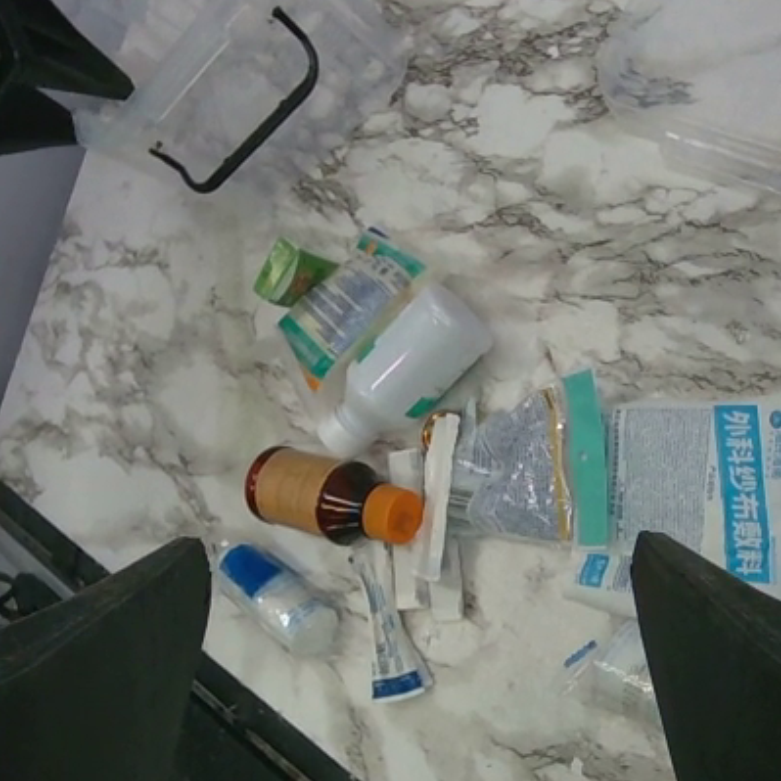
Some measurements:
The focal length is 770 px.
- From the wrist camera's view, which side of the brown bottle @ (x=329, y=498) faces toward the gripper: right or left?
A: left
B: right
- B
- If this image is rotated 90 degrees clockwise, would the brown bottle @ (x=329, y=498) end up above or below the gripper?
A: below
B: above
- B
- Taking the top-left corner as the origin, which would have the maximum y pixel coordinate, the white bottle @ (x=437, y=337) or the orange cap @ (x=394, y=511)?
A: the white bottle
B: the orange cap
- B
